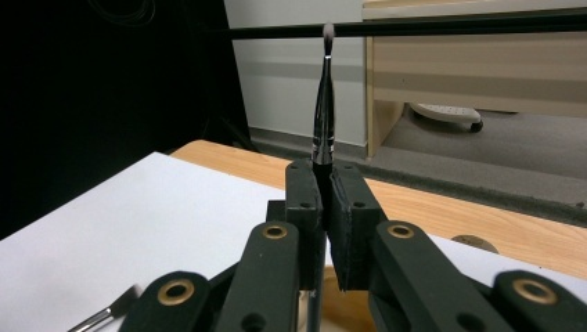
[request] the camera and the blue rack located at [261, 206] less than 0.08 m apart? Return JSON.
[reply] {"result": null}
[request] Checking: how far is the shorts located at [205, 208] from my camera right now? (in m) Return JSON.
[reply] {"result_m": null}
